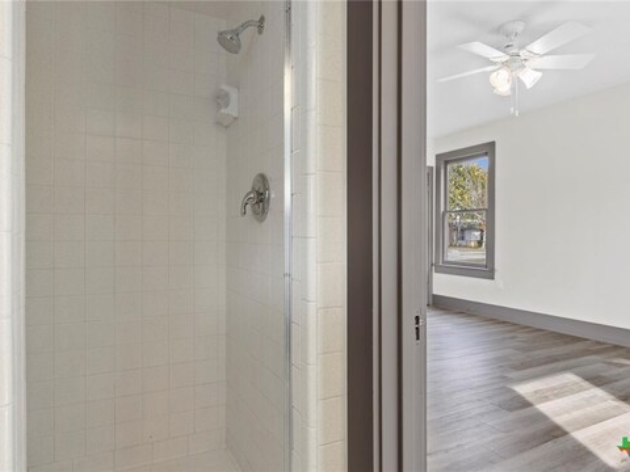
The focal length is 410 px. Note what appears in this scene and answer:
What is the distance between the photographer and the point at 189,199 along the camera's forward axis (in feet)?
6.52

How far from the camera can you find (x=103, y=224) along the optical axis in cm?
181

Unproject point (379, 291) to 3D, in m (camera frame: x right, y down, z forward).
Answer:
(0.15, 0.13, 0.95)

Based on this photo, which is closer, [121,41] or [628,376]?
[121,41]

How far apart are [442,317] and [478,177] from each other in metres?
1.84

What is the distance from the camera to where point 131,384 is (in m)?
1.86

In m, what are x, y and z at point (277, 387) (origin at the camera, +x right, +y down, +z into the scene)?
(-0.12, 0.49, 1.31)

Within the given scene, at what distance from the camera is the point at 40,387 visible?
1.67m

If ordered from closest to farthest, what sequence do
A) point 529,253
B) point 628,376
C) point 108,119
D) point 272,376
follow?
point 272,376 < point 108,119 < point 628,376 < point 529,253

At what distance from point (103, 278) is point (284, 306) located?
105cm

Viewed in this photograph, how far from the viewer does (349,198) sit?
1023 mm

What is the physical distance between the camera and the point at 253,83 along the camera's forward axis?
164cm

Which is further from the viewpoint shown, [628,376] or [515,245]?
[515,245]

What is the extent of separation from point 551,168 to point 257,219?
3920 mm

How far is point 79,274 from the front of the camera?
69.2 inches

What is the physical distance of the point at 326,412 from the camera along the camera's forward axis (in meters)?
1.03

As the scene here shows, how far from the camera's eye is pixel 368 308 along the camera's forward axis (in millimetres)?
961

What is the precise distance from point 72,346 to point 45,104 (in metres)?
1.05

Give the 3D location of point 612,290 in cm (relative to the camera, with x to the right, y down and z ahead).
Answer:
(276, 51, 387)

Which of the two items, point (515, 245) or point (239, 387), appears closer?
point (239, 387)

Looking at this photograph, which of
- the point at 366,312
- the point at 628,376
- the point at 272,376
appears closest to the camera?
the point at 366,312

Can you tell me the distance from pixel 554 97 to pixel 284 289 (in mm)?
4076

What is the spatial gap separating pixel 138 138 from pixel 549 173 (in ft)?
13.5
